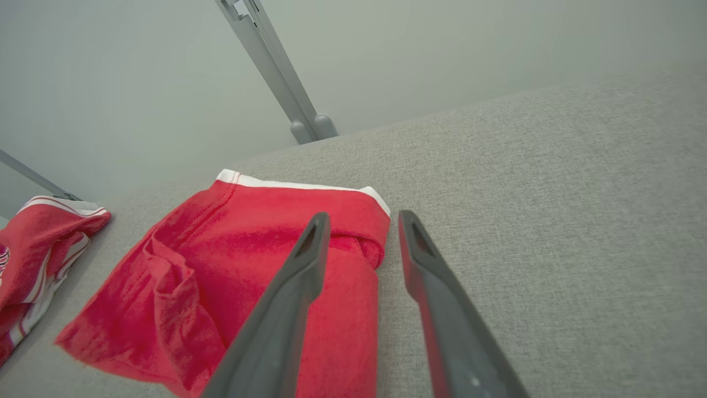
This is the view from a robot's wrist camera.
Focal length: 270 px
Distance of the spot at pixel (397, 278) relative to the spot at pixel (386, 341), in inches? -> They're about 1.6 in apart.
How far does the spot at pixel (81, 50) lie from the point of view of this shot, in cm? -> Depth: 55.4 cm.
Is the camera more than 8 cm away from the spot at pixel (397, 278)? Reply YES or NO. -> YES
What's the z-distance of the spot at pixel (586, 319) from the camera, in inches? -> 5.5 in.
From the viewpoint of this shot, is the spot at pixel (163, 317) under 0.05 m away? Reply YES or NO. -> NO
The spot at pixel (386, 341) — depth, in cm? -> The spot at pixel (386, 341) sits about 16.6 cm away.
